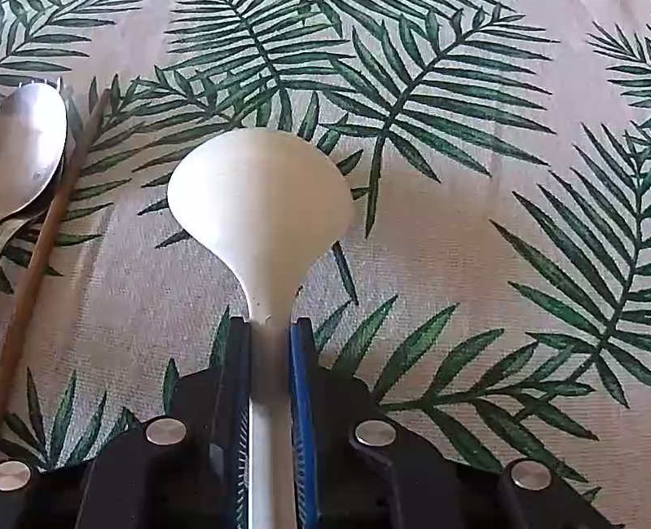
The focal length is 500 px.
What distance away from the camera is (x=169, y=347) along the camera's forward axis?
13.1 centimetres

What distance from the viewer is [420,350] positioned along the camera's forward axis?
0.132 meters

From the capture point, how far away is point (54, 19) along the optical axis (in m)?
0.209

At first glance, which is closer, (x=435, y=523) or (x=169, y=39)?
(x=435, y=523)

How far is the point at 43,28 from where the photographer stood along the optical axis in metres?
0.206

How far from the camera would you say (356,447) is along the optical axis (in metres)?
0.080

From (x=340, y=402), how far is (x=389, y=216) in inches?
2.92

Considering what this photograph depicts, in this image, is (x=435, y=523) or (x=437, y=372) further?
(x=437, y=372)

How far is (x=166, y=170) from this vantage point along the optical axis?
161 millimetres

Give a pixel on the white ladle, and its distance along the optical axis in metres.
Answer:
(261,192), 0.130 metres

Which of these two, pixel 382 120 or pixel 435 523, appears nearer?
pixel 435 523

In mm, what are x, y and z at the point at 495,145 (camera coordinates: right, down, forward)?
(61, -41, 168)

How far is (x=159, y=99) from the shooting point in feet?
0.588

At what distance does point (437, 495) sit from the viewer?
68 mm

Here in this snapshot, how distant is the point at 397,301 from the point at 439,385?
27mm

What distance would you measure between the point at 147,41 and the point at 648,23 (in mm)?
271

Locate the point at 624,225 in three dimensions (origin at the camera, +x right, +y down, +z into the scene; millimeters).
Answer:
(104, -11, 152)

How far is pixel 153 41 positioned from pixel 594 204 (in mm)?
192
